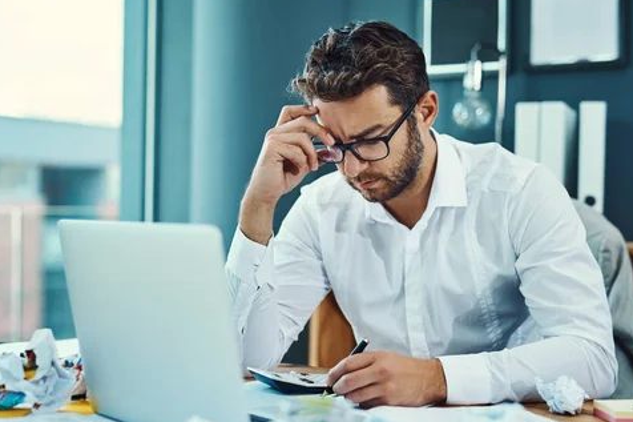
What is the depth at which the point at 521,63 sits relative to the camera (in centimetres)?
351

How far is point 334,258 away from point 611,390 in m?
0.62

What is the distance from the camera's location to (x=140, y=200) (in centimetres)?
341

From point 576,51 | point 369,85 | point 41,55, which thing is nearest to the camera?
point 369,85

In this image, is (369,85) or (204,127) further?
(204,127)

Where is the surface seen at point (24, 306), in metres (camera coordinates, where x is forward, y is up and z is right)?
(3.11, -0.33, -1.00)

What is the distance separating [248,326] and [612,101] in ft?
7.10

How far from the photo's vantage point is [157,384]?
1.04m

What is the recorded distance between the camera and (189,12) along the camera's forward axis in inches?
133

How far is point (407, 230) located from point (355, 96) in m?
0.32

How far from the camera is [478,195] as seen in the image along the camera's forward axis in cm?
174

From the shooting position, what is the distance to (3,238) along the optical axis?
3.06 metres

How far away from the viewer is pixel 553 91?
11.3 feet

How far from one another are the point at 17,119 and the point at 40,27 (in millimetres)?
299

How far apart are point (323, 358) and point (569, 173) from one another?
1.21 meters

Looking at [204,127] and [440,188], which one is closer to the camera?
[440,188]

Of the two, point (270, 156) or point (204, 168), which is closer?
point (270, 156)

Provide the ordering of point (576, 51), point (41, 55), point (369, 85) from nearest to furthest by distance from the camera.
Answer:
1. point (369, 85)
2. point (41, 55)
3. point (576, 51)

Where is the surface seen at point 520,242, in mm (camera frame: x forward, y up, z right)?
(1647, -57, 363)

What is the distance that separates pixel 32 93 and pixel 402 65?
1.57 meters

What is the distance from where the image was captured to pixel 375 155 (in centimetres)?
163

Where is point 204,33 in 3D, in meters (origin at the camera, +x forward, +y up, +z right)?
(3.33, 0.64, -0.41)

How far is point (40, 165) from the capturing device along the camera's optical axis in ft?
10.8
